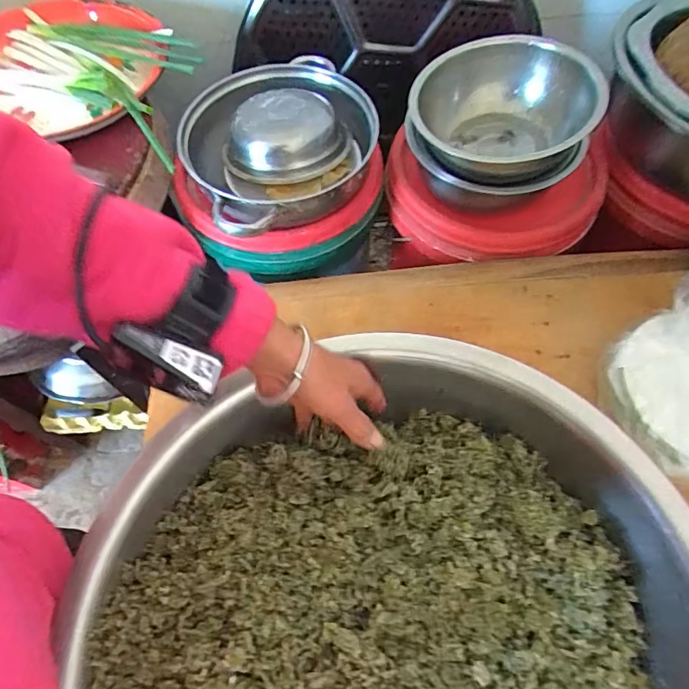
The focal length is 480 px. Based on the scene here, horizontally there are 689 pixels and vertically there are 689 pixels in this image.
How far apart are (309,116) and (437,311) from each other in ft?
1.036

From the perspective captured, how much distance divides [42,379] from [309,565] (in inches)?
34.87

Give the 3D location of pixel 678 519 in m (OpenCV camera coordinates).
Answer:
(0.243, 0.127, 0.348)

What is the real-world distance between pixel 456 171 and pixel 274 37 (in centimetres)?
48.5

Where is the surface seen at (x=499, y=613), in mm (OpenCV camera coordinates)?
(117, 203, 361)

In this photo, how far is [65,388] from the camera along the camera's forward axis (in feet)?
3.334

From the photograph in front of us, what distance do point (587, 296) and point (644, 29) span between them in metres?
0.376

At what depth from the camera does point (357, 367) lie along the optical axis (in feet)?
1.349

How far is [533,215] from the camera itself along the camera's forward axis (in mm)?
608

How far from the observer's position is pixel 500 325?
1.942 feet

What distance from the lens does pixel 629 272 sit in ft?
2.029

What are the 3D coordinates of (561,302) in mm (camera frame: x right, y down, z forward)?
(273, -53, 602)

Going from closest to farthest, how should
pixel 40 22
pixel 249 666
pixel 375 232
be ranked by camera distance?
1. pixel 249 666
2. pixel 40 22
3. pixel 375 232

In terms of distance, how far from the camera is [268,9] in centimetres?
78.9

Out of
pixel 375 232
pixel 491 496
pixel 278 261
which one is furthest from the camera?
pixel 375 232

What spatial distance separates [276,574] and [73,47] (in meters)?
0.804

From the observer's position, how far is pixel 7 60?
2.432 ft

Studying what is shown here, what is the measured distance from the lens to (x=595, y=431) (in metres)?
0.389

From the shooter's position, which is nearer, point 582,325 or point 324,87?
point 582,325

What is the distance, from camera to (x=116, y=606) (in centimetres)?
37.7

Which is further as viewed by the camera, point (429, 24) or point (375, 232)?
point (375, 232)

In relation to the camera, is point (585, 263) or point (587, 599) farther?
point (585, 263)

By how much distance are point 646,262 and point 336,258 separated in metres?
0.417
